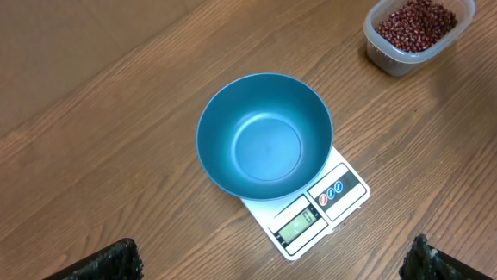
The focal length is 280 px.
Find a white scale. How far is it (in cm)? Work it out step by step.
Position in the image: (299, 218)
Endpoints: (266, 232), (350, 167)
Size in the image = √((350 - 266)² + (232 - 167)²) = 106 px
True size ≈ 15.1 cm
Distance = focal length × true size / size in the image = 280 × 15.1 / 106 = 39.9 cm
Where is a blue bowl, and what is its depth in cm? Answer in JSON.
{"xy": [264, 128], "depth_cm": 41.5}
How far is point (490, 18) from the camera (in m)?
0.491
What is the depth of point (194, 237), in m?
0.405
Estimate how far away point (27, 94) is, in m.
0.463
